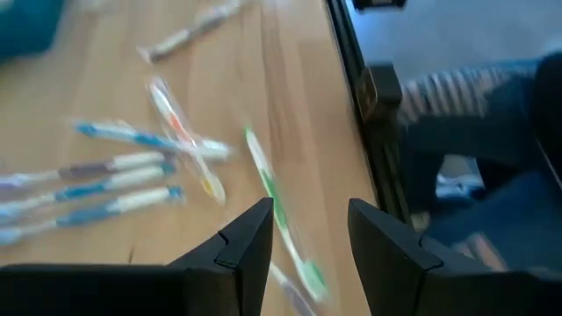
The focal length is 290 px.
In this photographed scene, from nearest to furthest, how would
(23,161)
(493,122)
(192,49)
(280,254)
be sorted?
(280,254)
(23,161)
(192,49)
(493,122)

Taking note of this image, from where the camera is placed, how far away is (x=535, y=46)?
57.23 inches

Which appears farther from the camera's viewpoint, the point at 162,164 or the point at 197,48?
the point at 197,48

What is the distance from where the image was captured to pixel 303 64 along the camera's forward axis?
358mm

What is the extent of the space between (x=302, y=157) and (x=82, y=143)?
245mm

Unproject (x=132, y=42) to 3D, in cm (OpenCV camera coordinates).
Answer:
(-20.7, -16.2, 38.5)

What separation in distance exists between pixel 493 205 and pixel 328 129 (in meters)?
0.431

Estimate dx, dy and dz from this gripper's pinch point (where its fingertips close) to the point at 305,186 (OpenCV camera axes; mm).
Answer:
(11, 6, 174)

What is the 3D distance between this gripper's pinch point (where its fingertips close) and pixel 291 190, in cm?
17.2

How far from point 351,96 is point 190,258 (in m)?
0.305

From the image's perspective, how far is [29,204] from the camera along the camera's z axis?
0.280 meters

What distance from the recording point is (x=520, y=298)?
3.7cm

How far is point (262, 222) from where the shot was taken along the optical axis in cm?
8.1

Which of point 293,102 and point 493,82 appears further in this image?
point 493,82

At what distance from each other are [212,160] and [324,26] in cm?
24.4

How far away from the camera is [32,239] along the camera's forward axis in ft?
0.872

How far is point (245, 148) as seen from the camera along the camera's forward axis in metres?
0.304

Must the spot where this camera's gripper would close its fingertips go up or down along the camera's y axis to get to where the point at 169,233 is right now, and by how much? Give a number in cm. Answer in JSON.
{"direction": "down", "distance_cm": 4.9}

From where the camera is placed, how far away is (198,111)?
0.329 m

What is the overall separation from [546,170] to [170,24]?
656 mm

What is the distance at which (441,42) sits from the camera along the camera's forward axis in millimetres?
1488

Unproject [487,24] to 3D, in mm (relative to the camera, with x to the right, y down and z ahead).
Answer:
(1117, -749, 1538)

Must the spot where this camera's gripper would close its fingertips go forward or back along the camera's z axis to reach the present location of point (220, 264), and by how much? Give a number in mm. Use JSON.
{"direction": "back", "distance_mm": 51}

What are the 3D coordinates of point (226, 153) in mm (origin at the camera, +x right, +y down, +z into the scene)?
(-59, -8, 298)

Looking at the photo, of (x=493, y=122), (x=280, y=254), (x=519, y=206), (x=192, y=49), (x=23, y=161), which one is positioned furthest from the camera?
(x=493, y=122)

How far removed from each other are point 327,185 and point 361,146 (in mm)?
60
